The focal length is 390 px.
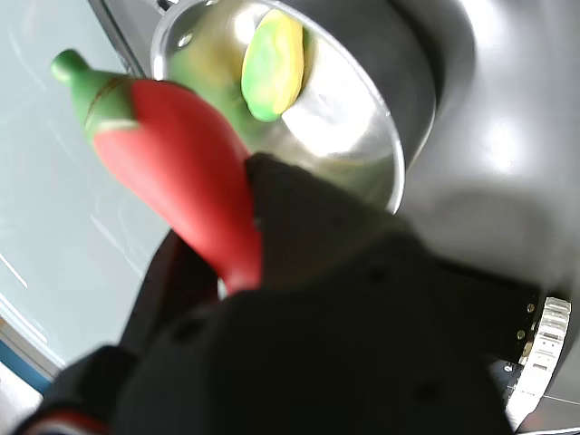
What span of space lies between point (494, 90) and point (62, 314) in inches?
23.85

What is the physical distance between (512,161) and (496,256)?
0.114 metres

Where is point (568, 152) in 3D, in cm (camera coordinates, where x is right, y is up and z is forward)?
(20.9, 4.9, 21.2)

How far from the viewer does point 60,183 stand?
0.472 meters

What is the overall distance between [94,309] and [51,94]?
0.330 metres

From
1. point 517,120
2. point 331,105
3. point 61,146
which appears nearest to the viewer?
point 517,120

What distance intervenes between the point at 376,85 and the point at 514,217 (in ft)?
0.659

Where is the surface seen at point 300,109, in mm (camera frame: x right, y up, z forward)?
(19, 105, 358)

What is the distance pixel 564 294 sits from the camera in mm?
294

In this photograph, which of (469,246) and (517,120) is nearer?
(517,120)

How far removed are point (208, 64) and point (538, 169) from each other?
0.951 feet

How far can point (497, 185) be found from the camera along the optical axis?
0.918 ft

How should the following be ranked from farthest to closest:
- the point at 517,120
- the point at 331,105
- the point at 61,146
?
the point at 61,146
the point at 331,105
the point at 517,120

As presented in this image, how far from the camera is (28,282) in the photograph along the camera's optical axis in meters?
0.467

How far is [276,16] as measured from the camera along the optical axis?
0.265m

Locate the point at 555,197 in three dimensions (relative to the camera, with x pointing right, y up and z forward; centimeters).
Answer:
(21.8, 1.8, 24.4)

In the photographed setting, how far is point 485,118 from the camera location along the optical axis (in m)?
0.248

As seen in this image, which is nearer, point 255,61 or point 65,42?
point 255,61

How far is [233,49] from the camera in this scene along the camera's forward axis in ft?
1.064

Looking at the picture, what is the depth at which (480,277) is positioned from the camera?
363 mm

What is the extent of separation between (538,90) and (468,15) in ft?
0.225

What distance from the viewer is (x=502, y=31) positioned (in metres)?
0.190

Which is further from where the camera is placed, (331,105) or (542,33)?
(331,105)
